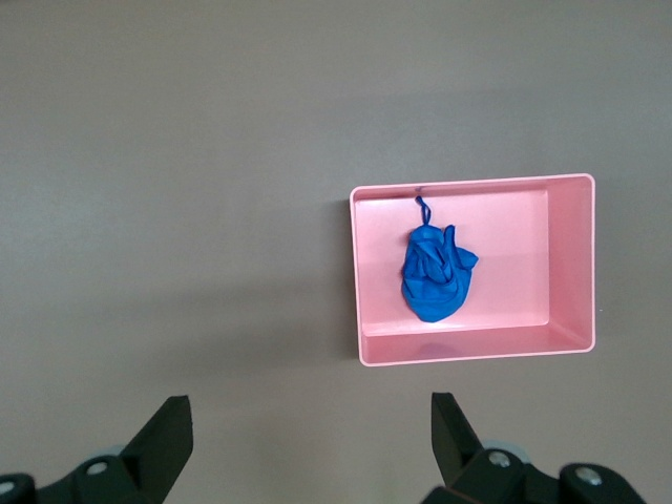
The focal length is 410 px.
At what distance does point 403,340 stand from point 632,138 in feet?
1.525

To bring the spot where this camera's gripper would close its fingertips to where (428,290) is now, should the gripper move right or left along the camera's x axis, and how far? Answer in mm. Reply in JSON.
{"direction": "right", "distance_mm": 145}

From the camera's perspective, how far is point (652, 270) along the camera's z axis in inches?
24.86

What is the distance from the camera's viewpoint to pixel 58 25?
59.5 centimetres

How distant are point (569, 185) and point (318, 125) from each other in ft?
1.213

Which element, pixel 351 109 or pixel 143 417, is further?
pixel 143 417

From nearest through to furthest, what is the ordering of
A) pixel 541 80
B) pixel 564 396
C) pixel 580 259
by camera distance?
pixel 580 259, pixel 541 80, pixel 564 396

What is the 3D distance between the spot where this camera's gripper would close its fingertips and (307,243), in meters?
0.471

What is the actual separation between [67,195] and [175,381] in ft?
1.096

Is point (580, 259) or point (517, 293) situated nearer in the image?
point (580, 259)

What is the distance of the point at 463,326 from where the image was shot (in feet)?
2.104

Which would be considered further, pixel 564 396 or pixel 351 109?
pixel 564 396

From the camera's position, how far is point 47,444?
25.90 inches

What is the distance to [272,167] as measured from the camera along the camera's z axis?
615 mm

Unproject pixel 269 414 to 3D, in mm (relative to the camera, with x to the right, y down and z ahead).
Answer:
(-112, 259, 654)

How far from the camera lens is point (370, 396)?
0.651 m

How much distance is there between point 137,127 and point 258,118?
185mm

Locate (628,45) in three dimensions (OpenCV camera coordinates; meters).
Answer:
(0.430, -0.309, 0.598)

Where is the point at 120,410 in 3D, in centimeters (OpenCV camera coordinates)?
(-35.4, 25.3, 65.2)

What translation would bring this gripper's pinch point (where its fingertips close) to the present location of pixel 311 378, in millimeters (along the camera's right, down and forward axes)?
(-33, 140, 484)

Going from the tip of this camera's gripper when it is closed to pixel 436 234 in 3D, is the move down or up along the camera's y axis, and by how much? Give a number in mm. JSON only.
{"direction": "up", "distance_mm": 87}

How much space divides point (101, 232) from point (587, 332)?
72.8 cm

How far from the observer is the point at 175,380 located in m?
0.648

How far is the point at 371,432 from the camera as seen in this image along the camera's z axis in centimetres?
65.7

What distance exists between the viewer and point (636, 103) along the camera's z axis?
1.990 feet

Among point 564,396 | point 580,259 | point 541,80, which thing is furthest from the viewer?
point 564,396

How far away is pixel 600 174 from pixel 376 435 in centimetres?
53.8
